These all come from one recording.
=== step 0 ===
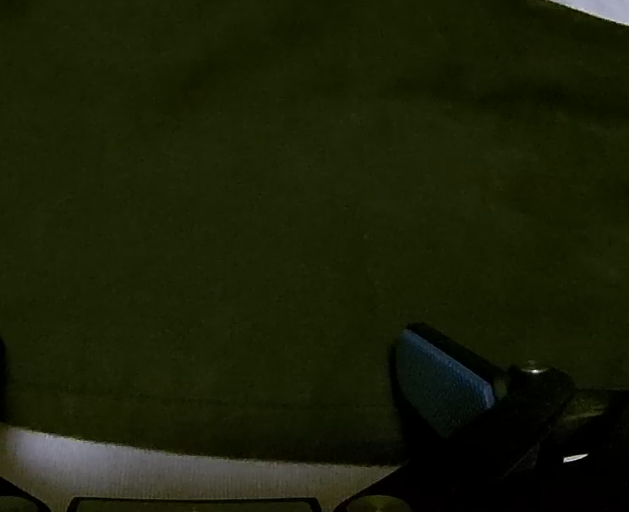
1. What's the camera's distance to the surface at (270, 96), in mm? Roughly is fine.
202
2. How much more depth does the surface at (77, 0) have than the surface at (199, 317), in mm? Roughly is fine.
55
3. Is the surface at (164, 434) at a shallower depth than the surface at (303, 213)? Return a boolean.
true
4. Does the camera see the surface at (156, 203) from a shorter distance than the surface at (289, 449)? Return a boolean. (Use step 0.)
false
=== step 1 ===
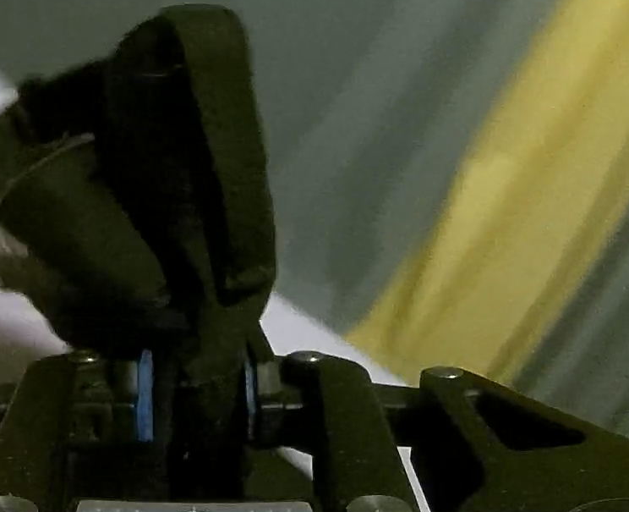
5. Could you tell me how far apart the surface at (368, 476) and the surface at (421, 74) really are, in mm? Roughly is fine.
1229
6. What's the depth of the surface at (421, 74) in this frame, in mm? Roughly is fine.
1221
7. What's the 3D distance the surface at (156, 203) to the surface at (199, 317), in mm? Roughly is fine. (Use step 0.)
38
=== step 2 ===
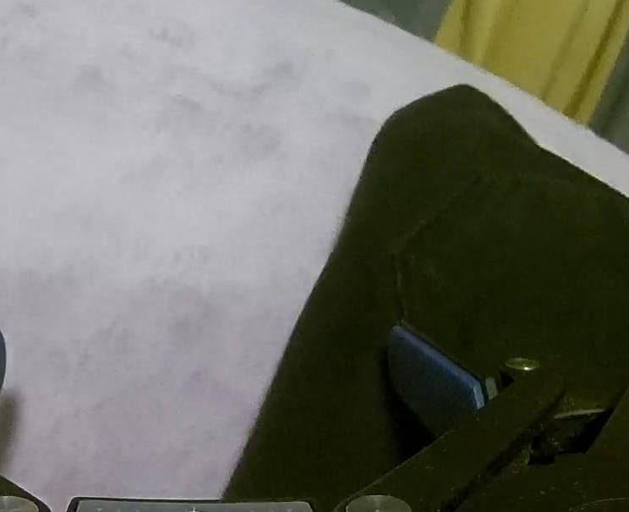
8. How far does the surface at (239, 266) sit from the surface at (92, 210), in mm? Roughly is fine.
61
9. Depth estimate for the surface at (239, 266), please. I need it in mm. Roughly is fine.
243
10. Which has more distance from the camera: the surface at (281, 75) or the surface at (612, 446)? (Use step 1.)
surface at (281, 75)
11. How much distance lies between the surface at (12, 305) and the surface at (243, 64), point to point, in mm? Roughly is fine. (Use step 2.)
226
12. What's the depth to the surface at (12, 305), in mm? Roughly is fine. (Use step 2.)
186
